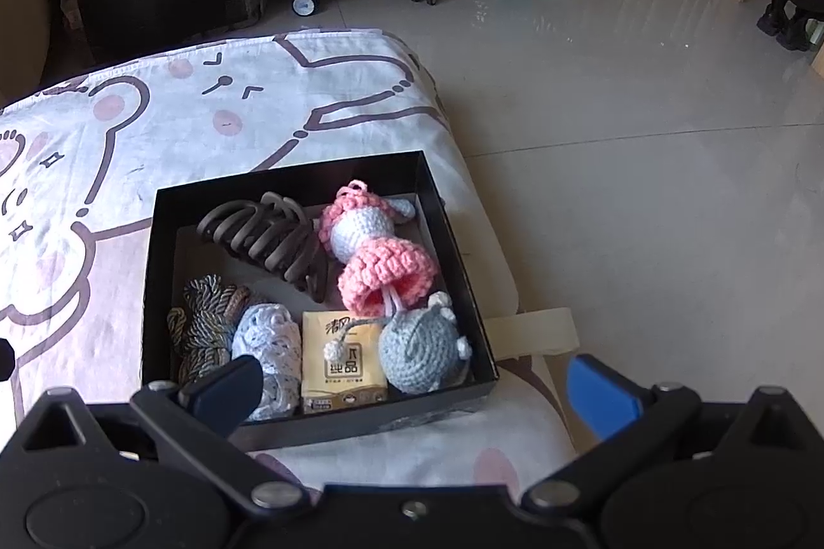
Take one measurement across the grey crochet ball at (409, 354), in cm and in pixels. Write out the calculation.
Actual size ≈ 4.9 cm
Edges: (381, 367), (458, 333)
Size in the image = sqrt((458 - 381)^2 + (367 - 333)^2) = 84 px
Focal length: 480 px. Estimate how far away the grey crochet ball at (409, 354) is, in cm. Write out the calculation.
Distance = focal length * actual size / size in the image = 480 * 4.9 / 84 = 28.0 cm
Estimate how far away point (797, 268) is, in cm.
62.0
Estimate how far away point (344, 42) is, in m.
0.534
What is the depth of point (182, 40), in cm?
81.1
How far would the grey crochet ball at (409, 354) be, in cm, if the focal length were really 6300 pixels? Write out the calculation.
Distance = focal length * actual size / size in the image = 6300 * 4.9 / 84 = 367.5 cm
